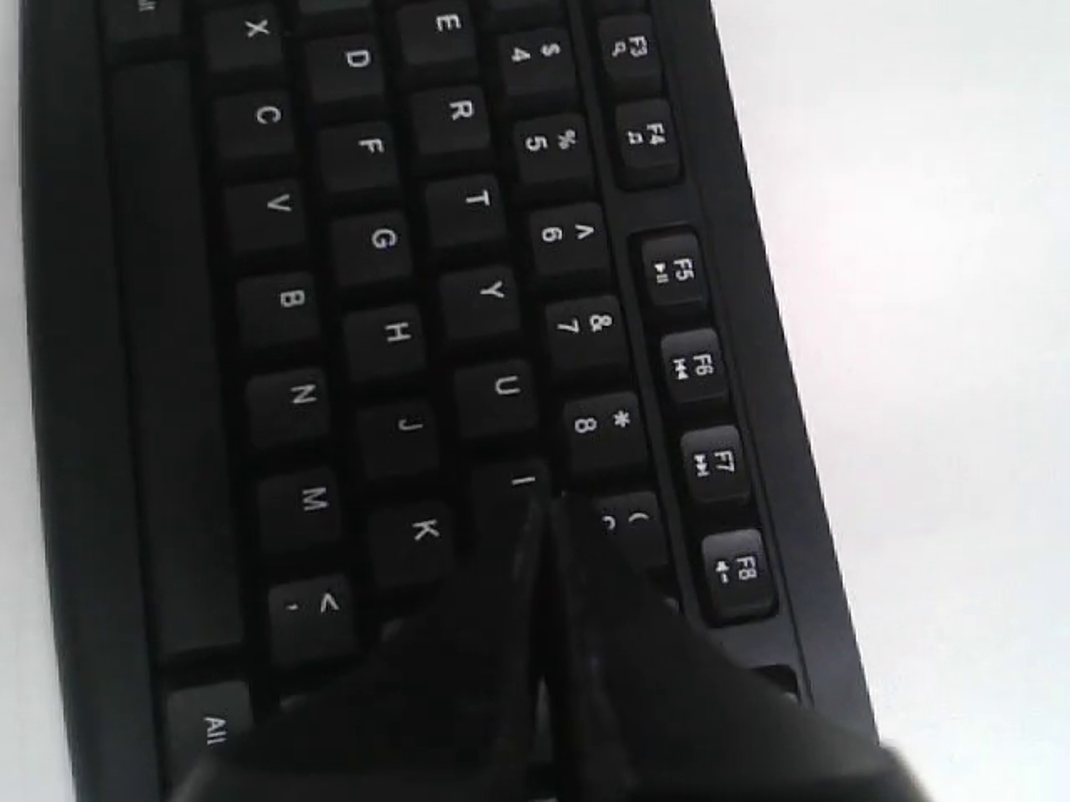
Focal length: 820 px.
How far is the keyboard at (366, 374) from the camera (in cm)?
15.4
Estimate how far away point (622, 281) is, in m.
0.159
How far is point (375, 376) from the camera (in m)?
0.151
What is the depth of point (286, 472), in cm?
14.9
